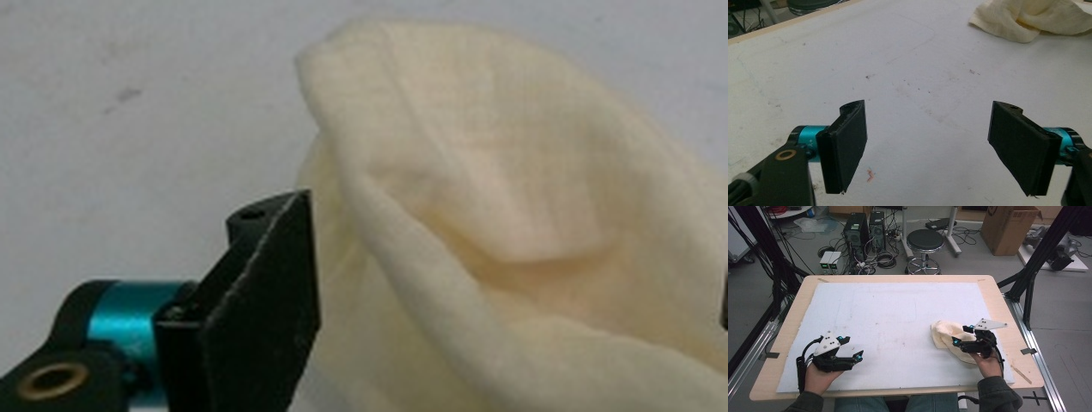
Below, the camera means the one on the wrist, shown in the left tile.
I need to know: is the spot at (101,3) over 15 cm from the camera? yes
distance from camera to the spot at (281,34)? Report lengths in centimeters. Approximately 27 cm.
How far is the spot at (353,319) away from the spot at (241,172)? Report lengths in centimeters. Around 8 cm.
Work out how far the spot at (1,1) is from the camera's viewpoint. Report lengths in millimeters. I'd say 317 mm.
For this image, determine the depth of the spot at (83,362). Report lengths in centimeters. Depth: 7 cm.
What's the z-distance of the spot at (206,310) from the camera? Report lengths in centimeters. About 7 cm.
